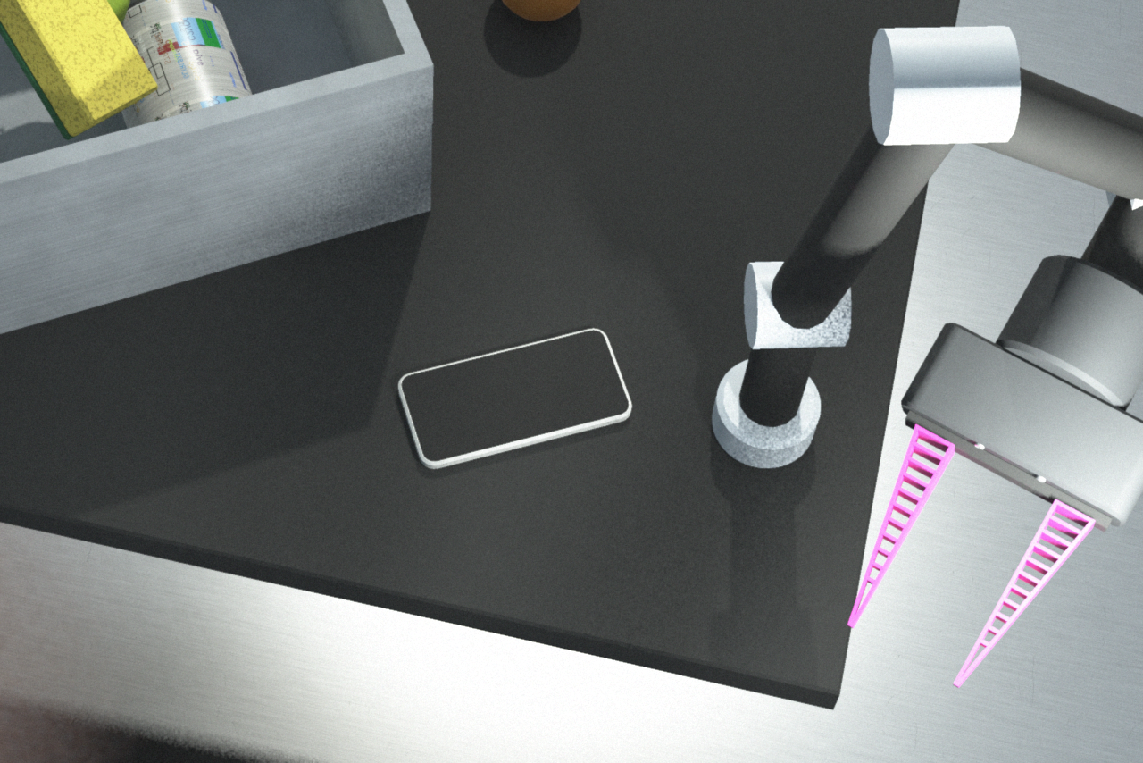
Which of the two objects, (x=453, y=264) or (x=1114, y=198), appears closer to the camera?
(x=1114, y=198)

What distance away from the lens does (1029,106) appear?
43.14 inches

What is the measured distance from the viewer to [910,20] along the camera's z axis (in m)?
1.765

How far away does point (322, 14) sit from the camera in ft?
5.679

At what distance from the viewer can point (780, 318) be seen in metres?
1.434

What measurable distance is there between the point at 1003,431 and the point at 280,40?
71.9 cm

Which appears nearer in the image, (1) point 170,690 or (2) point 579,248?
(2) point 579,248

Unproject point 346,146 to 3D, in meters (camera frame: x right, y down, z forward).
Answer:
(-0.145, -0.151, 1.555)

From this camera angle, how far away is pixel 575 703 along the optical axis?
228.0 centimetres

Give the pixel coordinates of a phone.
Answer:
(513, 398)

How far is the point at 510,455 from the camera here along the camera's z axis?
1.577 m

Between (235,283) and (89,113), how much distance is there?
17.0cm

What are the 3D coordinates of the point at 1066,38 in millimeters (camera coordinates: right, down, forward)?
(551, -381, 2686)

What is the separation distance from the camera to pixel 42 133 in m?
1.669

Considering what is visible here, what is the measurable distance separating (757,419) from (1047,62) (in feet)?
4.084

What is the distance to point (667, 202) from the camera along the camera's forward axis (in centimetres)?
167.7

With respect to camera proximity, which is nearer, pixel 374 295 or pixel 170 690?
pixel 374 295

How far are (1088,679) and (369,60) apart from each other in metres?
1.060
